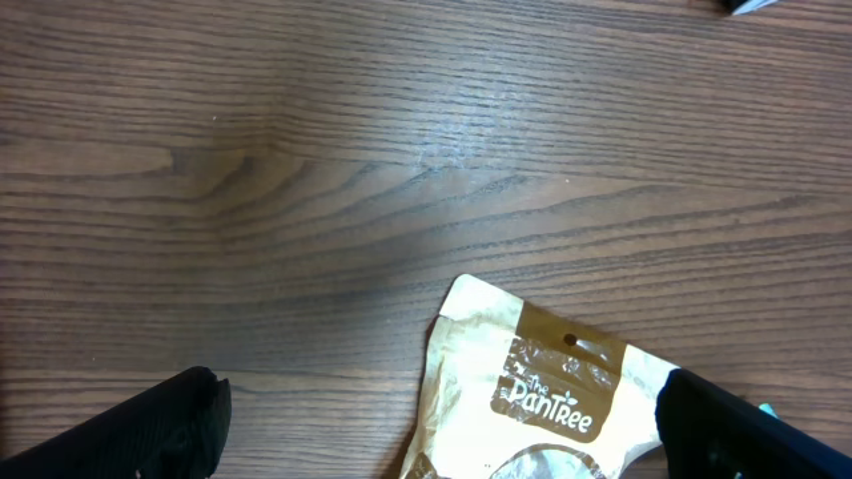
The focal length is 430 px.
| the packet located at x=539, y=393 along-axis offset from the jaw tips | 4.3 inches |
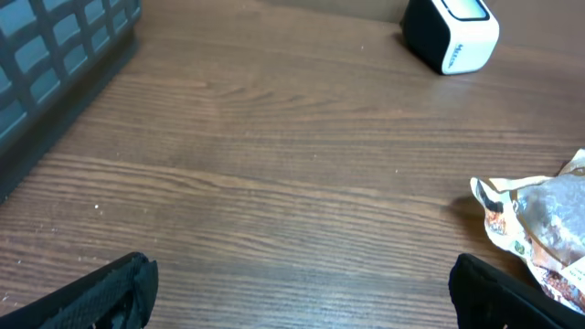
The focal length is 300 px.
| the packet located at x=533, y=205 along-axis offset from the jaw tips | 4.6 inches |
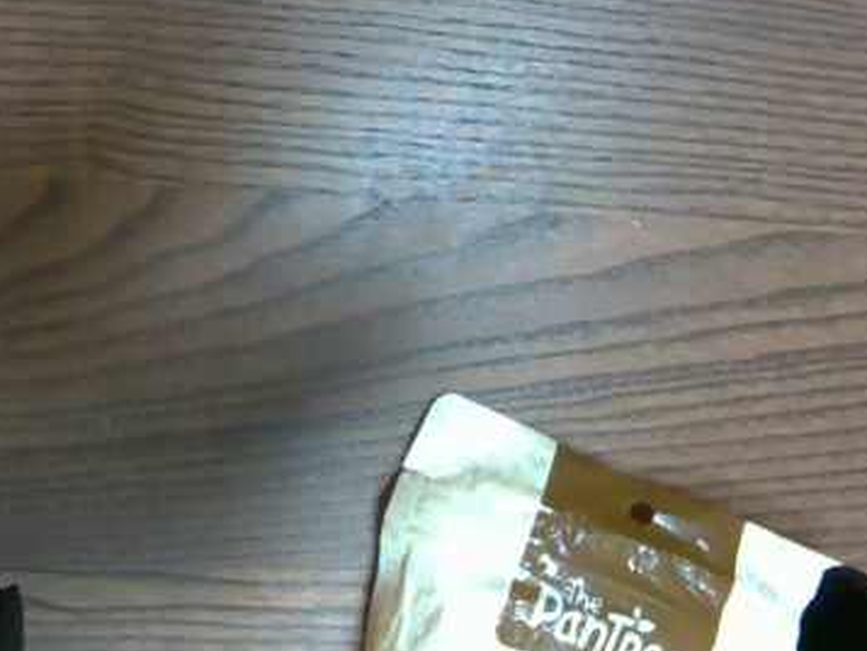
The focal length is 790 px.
| the packet located at x=586, y=610 along-axis offset from the jaw tips | 4.3 inches |
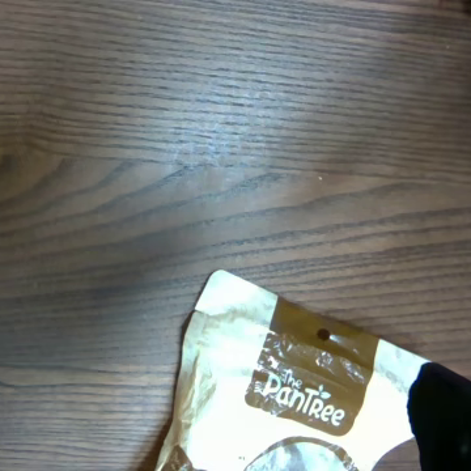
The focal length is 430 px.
| the packet located at x=293, y=385 along-axis offset from the jaw tips | 4.3 inches |
